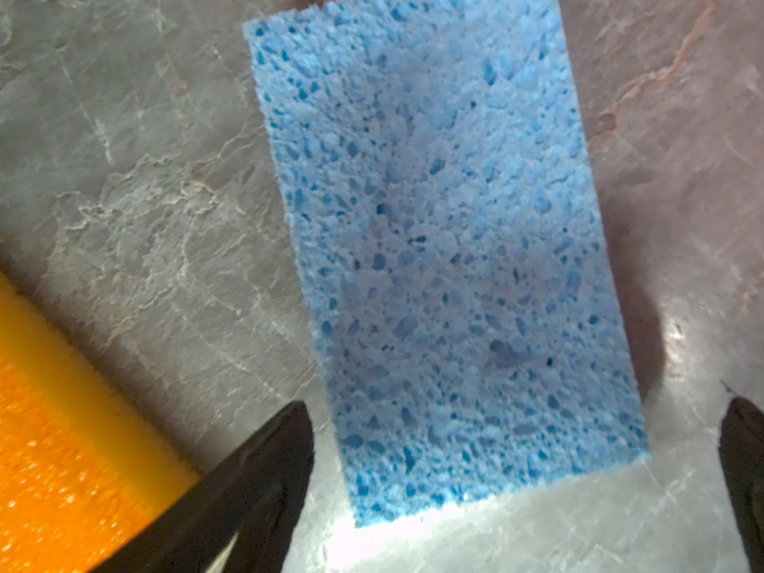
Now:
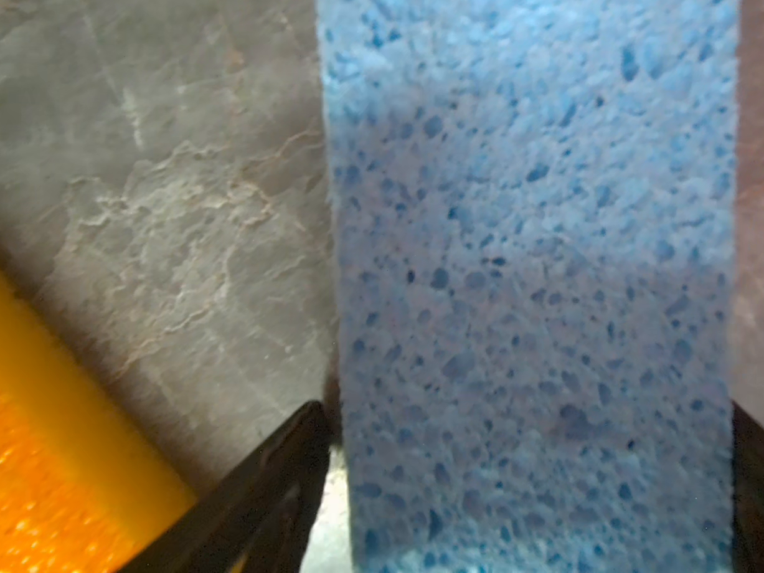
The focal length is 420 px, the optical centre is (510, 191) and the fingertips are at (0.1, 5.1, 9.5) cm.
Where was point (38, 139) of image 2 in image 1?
[31, 166]
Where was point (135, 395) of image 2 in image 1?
[117, 366]
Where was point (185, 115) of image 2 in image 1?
[145, 133]
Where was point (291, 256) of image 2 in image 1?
[235, 236]
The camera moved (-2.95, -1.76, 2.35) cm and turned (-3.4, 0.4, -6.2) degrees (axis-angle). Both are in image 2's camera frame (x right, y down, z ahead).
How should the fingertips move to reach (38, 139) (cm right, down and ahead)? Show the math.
In image 1: (31, 166)
Lens distortion: small
Without the rotation = (31, 166) rotated by (3.4, -0.4, 6.2) degrees = (27, 88)
Shift in y = 88 − 139 = -51 px
Pixels from centre = 88 − 191 = -103 px
Depth = (focal length × move down − pixels from centre × move ahead) ÷ shift = (420 × (-1.76) − (-103) × 2.35) ÷ (-51) = (-739.2 − (-242.05)) ÷ (-51) = -497.15 ÷ (-51) = 9.7 cm
Right of the camera = (x − centre x) × depth ÷ focal length = (38 − 510) × 9.7 ÷ 420 = -10.9 cm
Down from the camera = (y − centre y) × depth ÷ focal length = (139 − 191) × 9.7 ÷ 420 = -1.2 cm
Offset = (right, down, depth) − fingertips = (-10.9, -1.2, 9.7) − (0.1, 5.1, 9.5) = (-11.0, -6.3, 0.2) cm
Between the fingers? no
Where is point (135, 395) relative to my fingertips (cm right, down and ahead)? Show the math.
In image 1: (117, 366)
Lens distortion: small
Without the rotation = (117, 366) rotated by (3.4, -0.4, 6.2) degrees = (104, 296)
Shift in y = 296 − 395 = -99 px
Pixels from centre = 296 − 191 = 105 px
Depth = (focal length × move down − pixels from centre × move ahead) ÷ shift = (420 × (-1.76) − 105 × 2.35) ÷ (-99) = (-739.2 − 246.75) ÷ (-99) = -985.95 ÷ (-99) = 10.0 cm
Right of the camera ≈ -8.9 cm
Down from the camera ≈ 4.5 cm
Offset = (right, down, depth) − fingertips = (-8.9, 4.5, 10.0) − (0.1, 5.1, 9.5) = (-9.0, -0.6, 0.5) cm
Between the fingers? no
